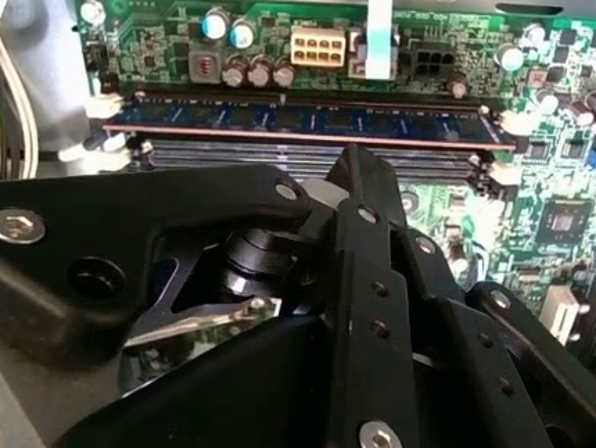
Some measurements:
What depth would a depth sensor at the camera report for the white power connector @ (315,46)? [millimeters]

186

Would you say the surface at (361,219) is behind the surface at (401,70), depth-wise, from the camera's view? True or false?

False.

How far off is the surface at (430,285) from whoever took this picture? [millimeters]

107

need distance the white power connector @ (315,46) to the surface at (347,219)
[millimeters]

91

Estimate the distance from the camera to the surface at (22,79). [millimeters]

218

How far does the surface at (361,219) sit from the surface at (564,24)? [millimeters]

129

Estimate depth: the surface at (347,219). [millimeters]

117

